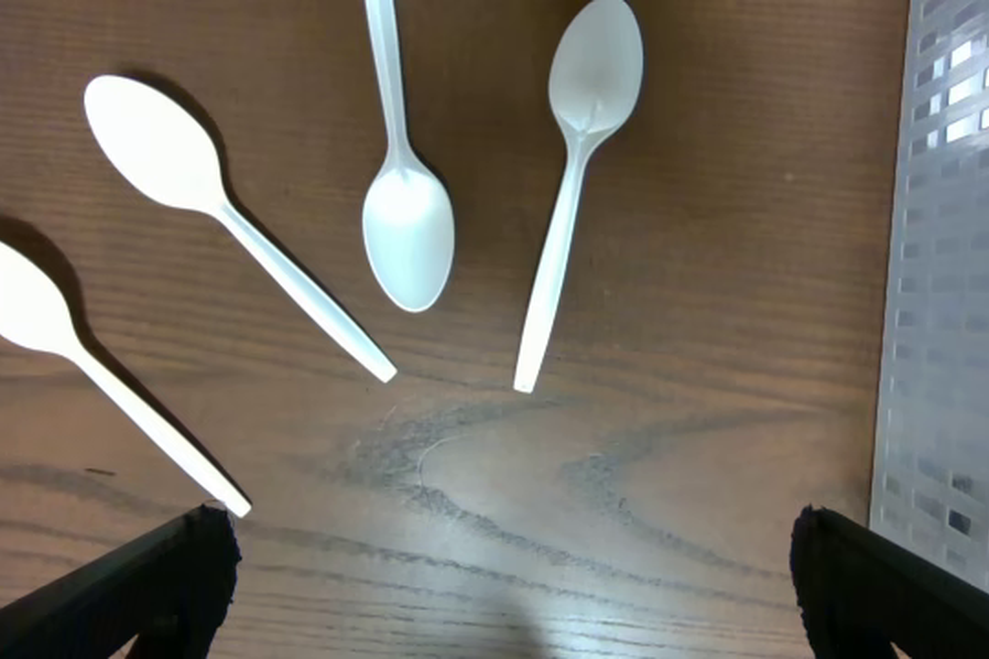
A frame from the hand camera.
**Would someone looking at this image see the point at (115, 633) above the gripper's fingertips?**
Nope.

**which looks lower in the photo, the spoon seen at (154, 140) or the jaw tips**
The jaw tips.

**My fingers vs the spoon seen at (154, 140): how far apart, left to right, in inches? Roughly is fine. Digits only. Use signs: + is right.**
-6

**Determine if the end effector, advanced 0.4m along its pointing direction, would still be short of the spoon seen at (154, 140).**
Nope.

